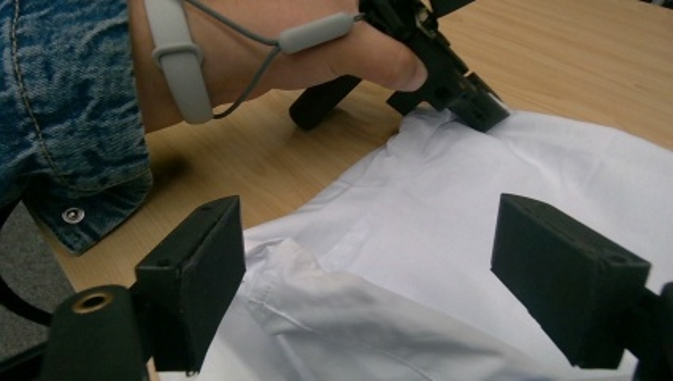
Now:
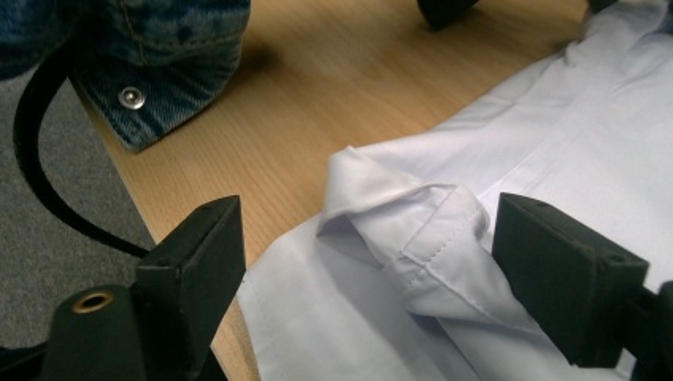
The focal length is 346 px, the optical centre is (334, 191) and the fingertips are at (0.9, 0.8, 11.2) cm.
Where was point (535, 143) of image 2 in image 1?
[360, 215]
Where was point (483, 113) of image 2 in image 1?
[328, 196]
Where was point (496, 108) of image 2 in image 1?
[338, 191]
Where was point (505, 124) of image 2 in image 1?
[340, 203]
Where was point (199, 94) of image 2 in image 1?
[125, 205]
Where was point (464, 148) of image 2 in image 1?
[308, 225]
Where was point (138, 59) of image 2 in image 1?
[74, 195]
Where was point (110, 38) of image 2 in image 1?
[53, 187]
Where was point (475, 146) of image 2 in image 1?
[316, 223]
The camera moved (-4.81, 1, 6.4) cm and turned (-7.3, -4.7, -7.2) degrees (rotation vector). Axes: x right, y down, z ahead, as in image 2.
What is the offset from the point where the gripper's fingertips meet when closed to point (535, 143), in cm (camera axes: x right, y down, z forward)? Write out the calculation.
In image 1: (360, 215)
Lens distortion: small
Corrected for the turn = (360, 215) rotated by (7.3, 4.7, 7.2) degrees = (388, 176)
Disparity in x = 388 − 535 = -147 px
Pixels from centre = 388 − 334 = 54 px
Depth = (focal length × move right − pixels from centre × move ahead) / disparity = (346 × (-4.81) − 54 × 6.4) / (-147) = (-1664.26 − 345.6) / (-147) = -2009.86 / (-147) = 13.7 cm
Right of the camera = (x − centre x) × depth / focal length = (535 − 334) × 13.7 / 346 = 8.0 cm
Down from the camera = (y − centre y) × depth / focal length = (143 − 191) × 13.7 / 346 = -1.9 cm
Offset = (right, down, depth) − fingertips = (8.0, -1.9, 13.7) − (0.9, 0.8, 11.2) = (7.1, -2.7, 2.5) cm
Between the fingers? no
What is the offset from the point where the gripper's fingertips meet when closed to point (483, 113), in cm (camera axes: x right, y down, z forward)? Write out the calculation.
In image 1: (328, 196)
Lens distortion: small
Corrected for the turn = (328, 196) rotated by (7.3, 4.7, 7.2) degrees = (359, 153)
Disparity in x = 359 − 483 = -124 px
Pixels from centre = 359 − 334 = 25 px
Depth = (focal length × move right − pixels from centre × move ahead) / disparity = (346 × (-4.81) − 25 × 6.4) / (-124) = (-1664.26 − 160) / (-124) = -1824.26 / (-124) = 14.7 cm
Right of the camera = (x − centre x) × depth / focal length = (483 − 334) × 14.7 / 346 = 6.3 cm
Down from the camera = (y − centre y) × depth / focal length = (113 − 191) × 14.7 / 346 = -3.3 cm
Offset = (right, down, depth) − fingertips = (6.3, -3.3, 14.7) − (0.9, 0.8, 11.2) = (5.4, -4.1, 3.5) cm
Between the fingers? no
